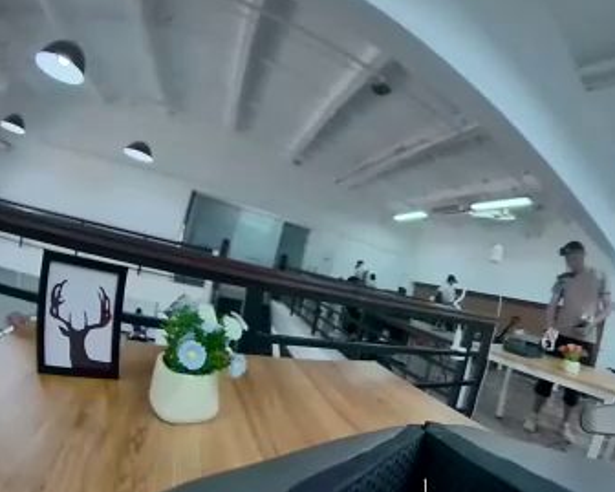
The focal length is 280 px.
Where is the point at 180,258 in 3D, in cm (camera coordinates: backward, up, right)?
(-88.0, -3.2, -38.7)

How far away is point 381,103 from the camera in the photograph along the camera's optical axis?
3.74 m

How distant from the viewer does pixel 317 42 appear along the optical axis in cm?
320.9

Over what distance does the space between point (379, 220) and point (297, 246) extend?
1955mm

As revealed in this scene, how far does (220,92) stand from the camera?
192.34 inches

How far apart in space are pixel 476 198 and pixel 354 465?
17.758 feet

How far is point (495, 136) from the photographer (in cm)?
146.2

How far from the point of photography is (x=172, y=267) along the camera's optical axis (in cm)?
87.9

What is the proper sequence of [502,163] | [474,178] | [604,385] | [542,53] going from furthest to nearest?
[474,178] > [502,163] > [542,53] > [604,385]

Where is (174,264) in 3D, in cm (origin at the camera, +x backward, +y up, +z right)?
(-87.6, -4.8, -40.3)

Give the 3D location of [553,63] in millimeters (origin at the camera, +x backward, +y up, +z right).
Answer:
(-1506, 1655, 1823)

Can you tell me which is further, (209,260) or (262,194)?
(262,194)

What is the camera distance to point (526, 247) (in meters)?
3.95

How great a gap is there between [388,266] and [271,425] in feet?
19.92

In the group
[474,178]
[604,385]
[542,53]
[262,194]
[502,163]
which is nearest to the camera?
[604,385]

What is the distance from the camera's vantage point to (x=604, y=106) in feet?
5.51

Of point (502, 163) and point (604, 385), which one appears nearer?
point (604, 385)

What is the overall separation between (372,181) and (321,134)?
62.24 inches

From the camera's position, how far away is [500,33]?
1.31 metres

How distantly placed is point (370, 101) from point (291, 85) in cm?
127.4

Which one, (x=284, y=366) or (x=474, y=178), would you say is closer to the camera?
(x=284, y=366)

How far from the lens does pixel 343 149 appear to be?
5476mm

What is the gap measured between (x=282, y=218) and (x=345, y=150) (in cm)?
192.6
